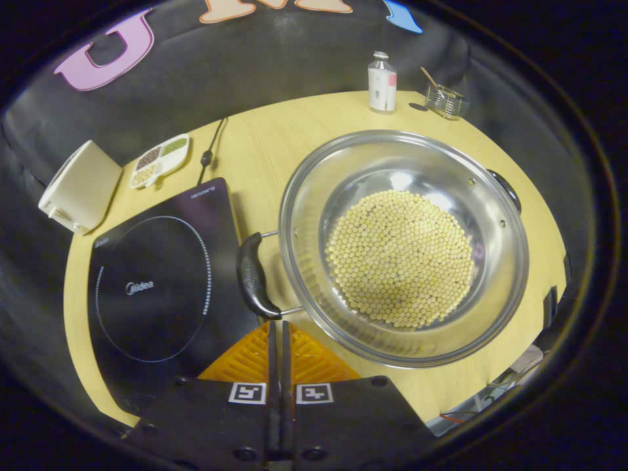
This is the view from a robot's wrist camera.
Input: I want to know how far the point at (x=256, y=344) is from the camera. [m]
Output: 0.105 m
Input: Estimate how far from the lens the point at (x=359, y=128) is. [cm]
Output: 37.1 cm
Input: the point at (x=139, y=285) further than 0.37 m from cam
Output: No
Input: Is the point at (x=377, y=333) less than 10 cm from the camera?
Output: No
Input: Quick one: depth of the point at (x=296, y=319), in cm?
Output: 20.8 cm
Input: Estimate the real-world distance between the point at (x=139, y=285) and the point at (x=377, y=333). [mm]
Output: 268 mm
